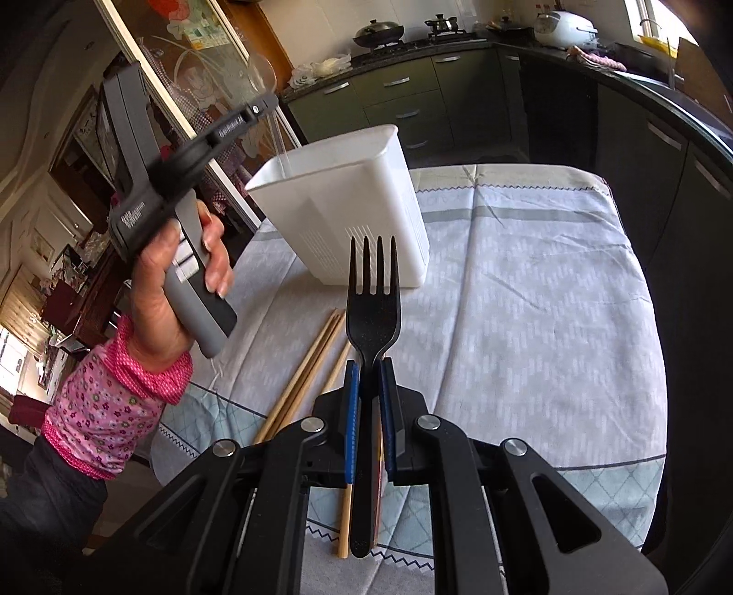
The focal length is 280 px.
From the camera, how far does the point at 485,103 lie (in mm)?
1253

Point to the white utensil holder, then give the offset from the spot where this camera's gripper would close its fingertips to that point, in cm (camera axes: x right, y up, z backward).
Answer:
[358,206], offset (-0.6, 11.2, -8.5)

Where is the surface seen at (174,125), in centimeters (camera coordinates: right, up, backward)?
(-59.8, 55.9, -60.9)

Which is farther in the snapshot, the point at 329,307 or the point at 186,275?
the point at 329,307

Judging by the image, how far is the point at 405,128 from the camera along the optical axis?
1.463 m

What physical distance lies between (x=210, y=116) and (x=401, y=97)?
1.055m

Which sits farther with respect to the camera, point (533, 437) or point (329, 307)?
point (329, 307)

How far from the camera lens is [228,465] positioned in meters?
0.059

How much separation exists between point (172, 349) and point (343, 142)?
0.222 meters

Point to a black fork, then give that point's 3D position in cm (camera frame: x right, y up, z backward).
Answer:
(373,301), at (0.5, 0.0, -13.6)

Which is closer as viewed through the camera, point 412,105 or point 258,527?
point 258,527

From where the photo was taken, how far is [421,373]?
242mm

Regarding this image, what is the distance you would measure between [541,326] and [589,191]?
23.9 centimetres

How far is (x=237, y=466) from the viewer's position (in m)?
0.061

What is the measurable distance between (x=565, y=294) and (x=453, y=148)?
1.695 m

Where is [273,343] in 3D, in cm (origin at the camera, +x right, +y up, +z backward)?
(-10.9, -5.0, -32.6)

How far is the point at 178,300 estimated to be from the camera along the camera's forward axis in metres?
0.160

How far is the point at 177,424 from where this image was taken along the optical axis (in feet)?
1.014

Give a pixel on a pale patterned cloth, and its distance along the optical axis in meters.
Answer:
(540, 321), 0.223 meters

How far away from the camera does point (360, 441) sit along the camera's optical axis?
0.095 meters
